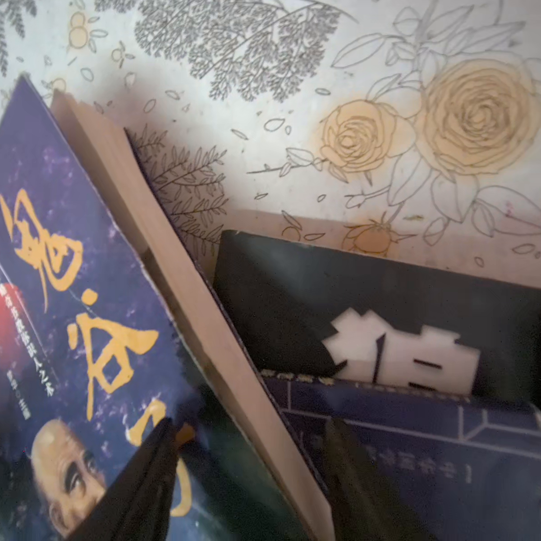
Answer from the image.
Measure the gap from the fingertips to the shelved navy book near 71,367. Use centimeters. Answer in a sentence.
The straight-line distance between the gripper tips and the shelved navy book near 71,367 is 6.7 cm.
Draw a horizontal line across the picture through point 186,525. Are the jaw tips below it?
No.
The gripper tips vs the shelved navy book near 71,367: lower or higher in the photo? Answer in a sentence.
The gripper tips are lower in the photo.
